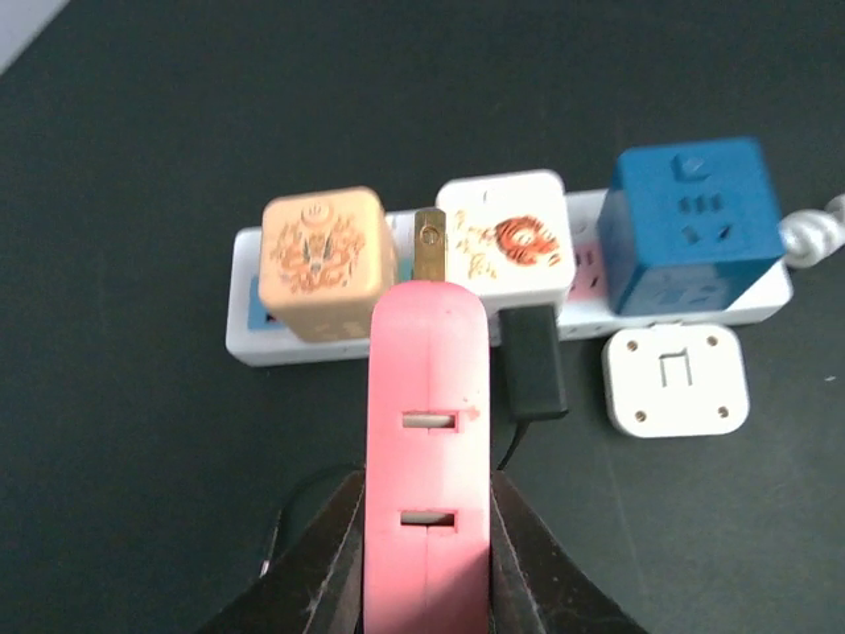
An arm moving in from the image's left side grabs the first object it reaches horizontally. Which is it, the loose white adapter or the pink plug at column 425, row 410? Answer: the pink plug
Suppose the loose white adapter and the pink plug at column 425, row 410 swapped positions. From the camera's view, which side of the loose white adapter would the pink plug at column 425, row 410 sit on, left or right? Answer: right
Suppose someone stood far beyond both objects, looking straight back toward the camera. Which would be farther from them, the pink plug at column 425, row 410 or the loose white adapter? Answer: the pink plug
